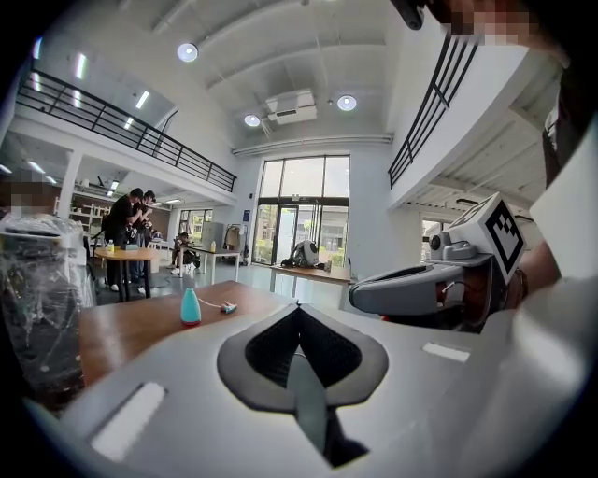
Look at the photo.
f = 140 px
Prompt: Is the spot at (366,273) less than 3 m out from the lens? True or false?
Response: false

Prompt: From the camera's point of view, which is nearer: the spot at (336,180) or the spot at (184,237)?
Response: spot at (184,237)

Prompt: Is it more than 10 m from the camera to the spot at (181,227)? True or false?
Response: false

